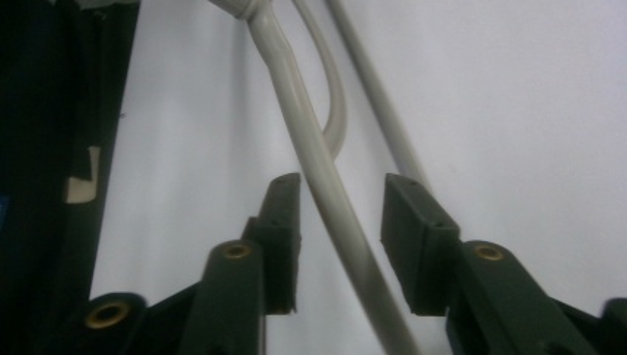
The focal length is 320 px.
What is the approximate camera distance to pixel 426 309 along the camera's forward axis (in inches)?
3.13

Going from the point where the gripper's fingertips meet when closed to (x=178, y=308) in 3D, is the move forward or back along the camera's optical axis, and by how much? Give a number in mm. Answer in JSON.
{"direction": "back", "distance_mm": 49}

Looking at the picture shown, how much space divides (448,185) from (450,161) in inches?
0.57

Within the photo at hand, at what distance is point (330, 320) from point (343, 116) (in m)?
0.113

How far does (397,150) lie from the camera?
18.5 cm

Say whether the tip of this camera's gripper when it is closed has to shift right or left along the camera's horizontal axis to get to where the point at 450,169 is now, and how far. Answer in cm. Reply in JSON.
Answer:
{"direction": "right", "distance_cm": 6.8}

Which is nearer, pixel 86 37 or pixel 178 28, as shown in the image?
pixel 178 28

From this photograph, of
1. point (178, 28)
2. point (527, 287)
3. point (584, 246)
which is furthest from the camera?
point (178, 28)

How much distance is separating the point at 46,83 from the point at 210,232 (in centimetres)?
21.8

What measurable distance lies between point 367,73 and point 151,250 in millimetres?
164

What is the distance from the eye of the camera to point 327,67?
20.7 cm

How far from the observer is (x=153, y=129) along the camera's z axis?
0.196m

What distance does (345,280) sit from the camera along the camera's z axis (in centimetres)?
15.9

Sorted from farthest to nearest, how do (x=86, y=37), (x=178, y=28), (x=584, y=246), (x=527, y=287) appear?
1. (x=86, y=37)
2. (x=178, y=28)
3. (x=584, y=246)
4. (x=527, y=287)

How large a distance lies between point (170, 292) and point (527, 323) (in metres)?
0.155

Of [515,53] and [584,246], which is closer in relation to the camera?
[584,246]

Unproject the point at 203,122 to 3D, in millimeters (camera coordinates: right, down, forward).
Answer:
(-67, -35, 196)

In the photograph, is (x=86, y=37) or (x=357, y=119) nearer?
(x=357, y=119)

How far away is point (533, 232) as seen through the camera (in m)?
0.164

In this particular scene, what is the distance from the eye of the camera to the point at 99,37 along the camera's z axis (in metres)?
0.311

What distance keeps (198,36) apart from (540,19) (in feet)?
0.766

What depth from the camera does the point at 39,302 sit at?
226 millimetres

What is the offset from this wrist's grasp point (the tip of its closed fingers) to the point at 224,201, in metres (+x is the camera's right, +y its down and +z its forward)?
(-0.058, 0.005, 0.065)

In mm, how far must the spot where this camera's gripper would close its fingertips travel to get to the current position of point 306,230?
61

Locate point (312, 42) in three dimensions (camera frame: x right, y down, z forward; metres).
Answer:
(0.000, -0.092, 0.217)

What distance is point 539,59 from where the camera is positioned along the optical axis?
204mm

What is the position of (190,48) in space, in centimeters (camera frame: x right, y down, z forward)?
(-8.4, -8.9, 21.8)
